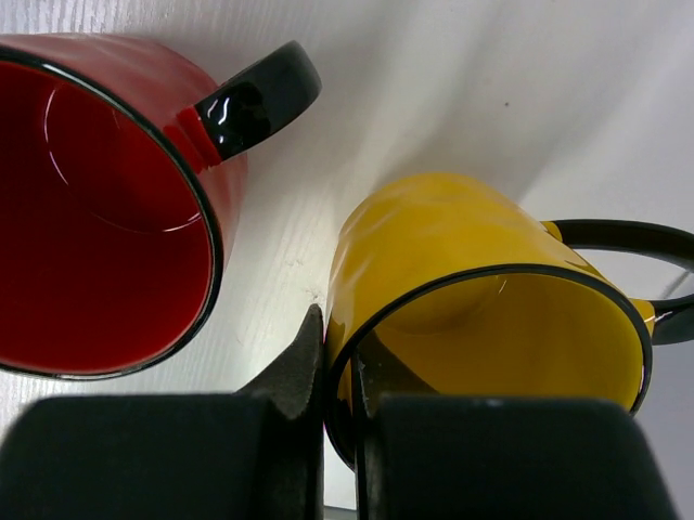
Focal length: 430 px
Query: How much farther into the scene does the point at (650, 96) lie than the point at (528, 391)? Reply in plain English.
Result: Compared with the point at (528, 391), the point at (650, 96) is farther from the lens by 0.044 m.
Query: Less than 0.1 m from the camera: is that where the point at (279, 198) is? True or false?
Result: False.
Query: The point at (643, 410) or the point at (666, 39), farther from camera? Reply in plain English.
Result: From the camera's viewpoint, the farther of the point at (643, 410) and the point at (666, 39) is the point at (643, 410).
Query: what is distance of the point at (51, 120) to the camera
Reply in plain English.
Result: From the lens, the point at (51, 120) is about 0.161 m away.
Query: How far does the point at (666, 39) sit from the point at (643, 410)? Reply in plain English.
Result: The straight-line distance between the point at (643, 410) and the point at (666, 39) is 0.245 m.
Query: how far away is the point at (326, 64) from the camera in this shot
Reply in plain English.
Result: From where the picture was taken, the point at (326, 64) is about 0.166 m away.
